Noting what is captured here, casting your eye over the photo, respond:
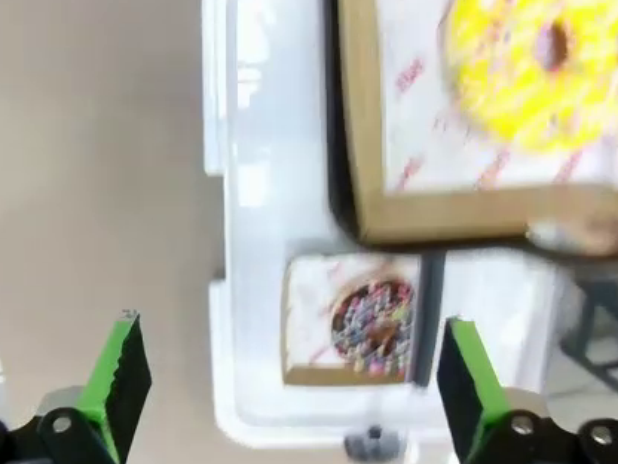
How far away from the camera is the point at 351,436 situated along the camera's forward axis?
51.3cm

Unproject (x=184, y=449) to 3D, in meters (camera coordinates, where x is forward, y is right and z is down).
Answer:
(0.545, -0.131, 0.239)

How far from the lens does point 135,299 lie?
487 millimetres

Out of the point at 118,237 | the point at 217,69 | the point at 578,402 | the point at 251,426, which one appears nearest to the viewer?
the point at 217,69

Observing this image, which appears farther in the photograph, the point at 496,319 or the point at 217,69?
the point at 496,319

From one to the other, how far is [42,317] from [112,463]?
0.460 meters

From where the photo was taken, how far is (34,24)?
0.404 metres

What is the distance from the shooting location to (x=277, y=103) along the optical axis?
435 mm

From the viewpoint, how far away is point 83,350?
50.0 cm

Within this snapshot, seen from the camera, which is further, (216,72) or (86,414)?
(216,72)

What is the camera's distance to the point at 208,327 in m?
0.501

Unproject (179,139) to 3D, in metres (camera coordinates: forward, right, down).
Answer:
(0.445, -0.110, -0.079)

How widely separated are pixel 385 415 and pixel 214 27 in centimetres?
39.5

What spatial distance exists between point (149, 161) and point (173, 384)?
226mm

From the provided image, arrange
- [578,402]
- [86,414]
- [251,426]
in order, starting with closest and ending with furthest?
1. [86,414]
2. [251,426]
3. [578,402]

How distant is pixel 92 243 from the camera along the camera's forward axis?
46.7 cm

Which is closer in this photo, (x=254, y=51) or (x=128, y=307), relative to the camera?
(x=254, y=51)

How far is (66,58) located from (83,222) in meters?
0.149

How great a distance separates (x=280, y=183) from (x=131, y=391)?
1.098 ft

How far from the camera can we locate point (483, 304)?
0.507 meters

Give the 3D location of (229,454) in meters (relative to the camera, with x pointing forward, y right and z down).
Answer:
(0.550, -0.083, 0.243)

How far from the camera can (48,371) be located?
0.505 metres

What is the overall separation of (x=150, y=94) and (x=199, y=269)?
6.40 inches
